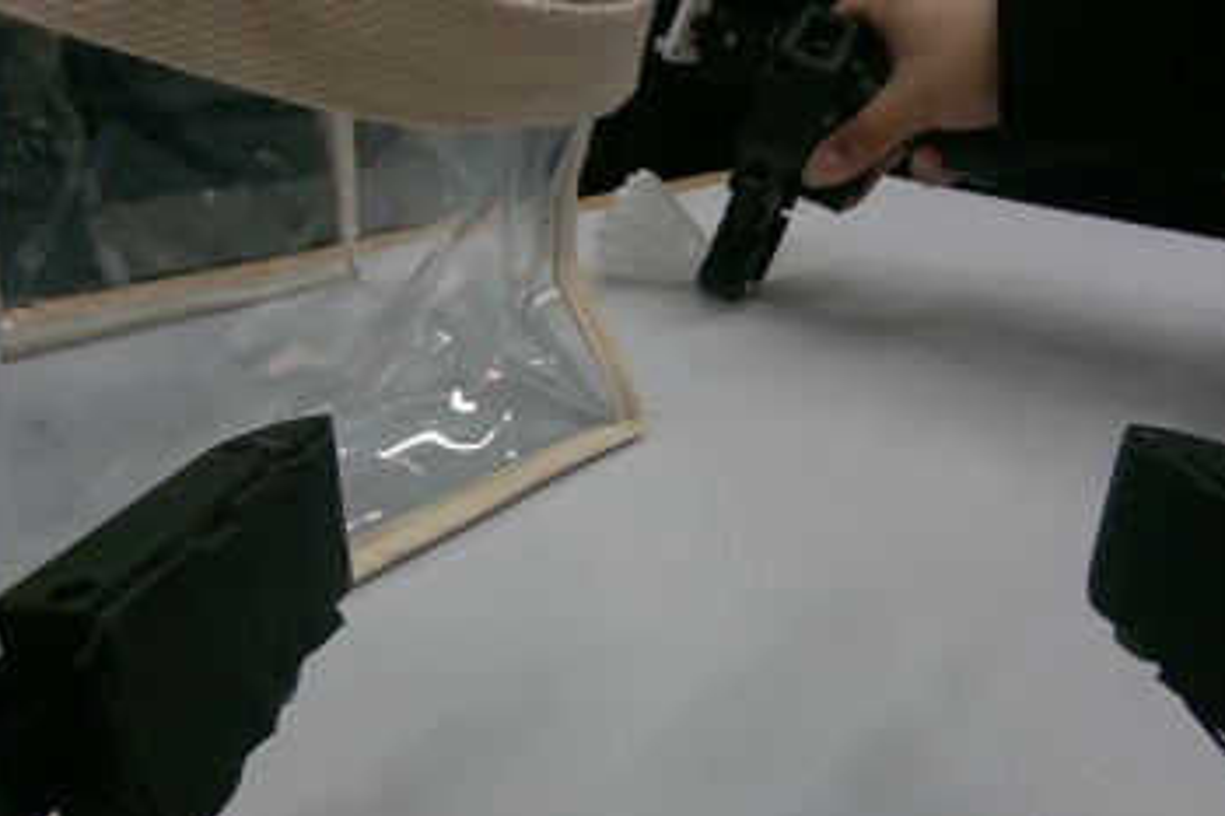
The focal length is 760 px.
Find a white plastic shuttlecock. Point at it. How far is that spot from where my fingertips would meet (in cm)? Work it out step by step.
Where the fingertips would meet: at (712, 471), depth: about 11.4 cm
White plastic shuttlecock: at (649, 236), depth: about 42.0 cm
Ahead = object depth - fingertip depth = 42.0 - 11.4 = 30.6 cm
Right of the fingertips: about -0.9 cm
Down from the fingertips: about -10.9 cm
Straight-line distance = sqrt(ahead^2 + right^2 + down^2) = sqrt(30.6^2 + (-0.9)^2 + (-10.9)^2) = 32.5 cm
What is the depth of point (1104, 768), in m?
0.169
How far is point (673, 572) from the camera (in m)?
0.220
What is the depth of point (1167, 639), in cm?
7.9
